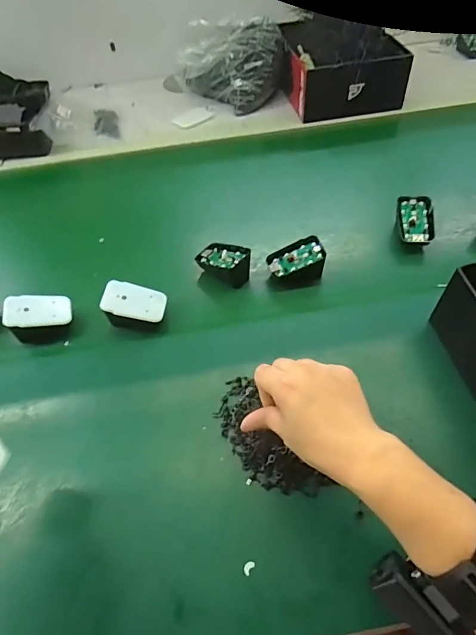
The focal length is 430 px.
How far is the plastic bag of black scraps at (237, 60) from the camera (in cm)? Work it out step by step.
Opposite edges: (177, 66), (283, 66)
Real span ≈ 18.8 cm
Span in pixels = 283 - 177 = 106 px
Distance from the camera = focal length × real span / span in pixels = 430 × 18.8 / 106 = 76.3 cm
